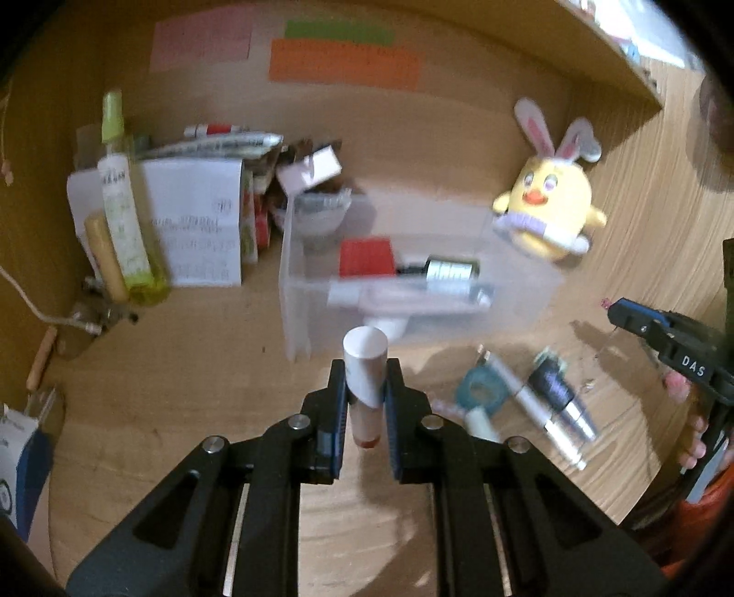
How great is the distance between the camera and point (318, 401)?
91 mm

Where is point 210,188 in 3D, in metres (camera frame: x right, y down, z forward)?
(-0.141, -0.098, 0.214)

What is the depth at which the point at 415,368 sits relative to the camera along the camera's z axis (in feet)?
0.739

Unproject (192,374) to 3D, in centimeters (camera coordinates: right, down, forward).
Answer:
(-13.9, 6.1, 18.9)

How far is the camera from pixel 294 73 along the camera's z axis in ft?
0.899

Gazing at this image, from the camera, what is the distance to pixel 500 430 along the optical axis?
18.2 centimetres

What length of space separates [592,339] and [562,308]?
0.062 m

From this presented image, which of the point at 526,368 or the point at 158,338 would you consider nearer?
the point at 158,338

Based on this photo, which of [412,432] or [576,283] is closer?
[412,432]

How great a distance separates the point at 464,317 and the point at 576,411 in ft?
0.435

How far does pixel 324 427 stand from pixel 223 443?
0.100ft

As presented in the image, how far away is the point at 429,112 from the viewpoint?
13.71 inches

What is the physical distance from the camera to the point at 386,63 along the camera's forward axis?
0.289 meters

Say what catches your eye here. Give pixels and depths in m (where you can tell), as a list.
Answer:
- teal tape ring [479,393]
- clear plastic bin [297,294]
- red box [367,257]: 0.283 m
- spray bottle [121,202]

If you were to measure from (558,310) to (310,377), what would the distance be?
319 mm

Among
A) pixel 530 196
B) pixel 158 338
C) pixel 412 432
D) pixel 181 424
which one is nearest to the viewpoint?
pixel 412 432

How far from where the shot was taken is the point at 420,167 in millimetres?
406

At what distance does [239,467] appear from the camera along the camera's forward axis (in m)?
0.062
